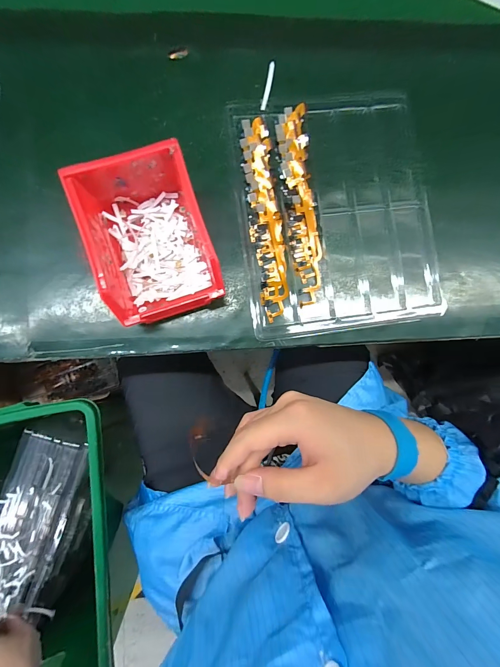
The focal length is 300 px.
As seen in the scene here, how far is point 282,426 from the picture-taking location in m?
0.198

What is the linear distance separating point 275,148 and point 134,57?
0.193m

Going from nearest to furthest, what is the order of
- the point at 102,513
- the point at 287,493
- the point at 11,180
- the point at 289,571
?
1. the point at 287,493
2. the point at 289,571
3. the point at 11,180
4. the point at 102,513

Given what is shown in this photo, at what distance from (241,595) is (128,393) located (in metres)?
0.322

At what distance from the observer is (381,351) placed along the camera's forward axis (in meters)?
1.092

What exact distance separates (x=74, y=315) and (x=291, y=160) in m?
0.295

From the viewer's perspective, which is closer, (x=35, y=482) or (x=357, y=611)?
(x=357, y=611)

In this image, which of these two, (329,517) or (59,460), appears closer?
(329,517)

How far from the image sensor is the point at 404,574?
195 mm

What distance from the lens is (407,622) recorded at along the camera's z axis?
0.177 metres

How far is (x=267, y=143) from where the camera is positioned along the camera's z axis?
0.343 meters

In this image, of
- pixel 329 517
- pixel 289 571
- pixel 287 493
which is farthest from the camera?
pixel 329 517

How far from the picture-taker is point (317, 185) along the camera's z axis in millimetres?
345

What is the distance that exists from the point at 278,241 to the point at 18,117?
31.7cm

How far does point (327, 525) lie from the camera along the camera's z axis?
277mm

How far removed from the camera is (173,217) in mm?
329

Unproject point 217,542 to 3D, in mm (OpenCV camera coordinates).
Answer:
(-40, 254, 366)

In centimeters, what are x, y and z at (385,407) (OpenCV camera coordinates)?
(21.8, 11.8, 48.3)

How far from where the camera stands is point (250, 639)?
216 millimetres

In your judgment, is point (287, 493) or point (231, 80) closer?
point (287, 493)

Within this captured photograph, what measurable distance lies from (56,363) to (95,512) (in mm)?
553

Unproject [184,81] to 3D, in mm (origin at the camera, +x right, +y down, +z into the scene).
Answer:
(-77, -295, 352)

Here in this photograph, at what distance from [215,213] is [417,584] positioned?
36.0cm
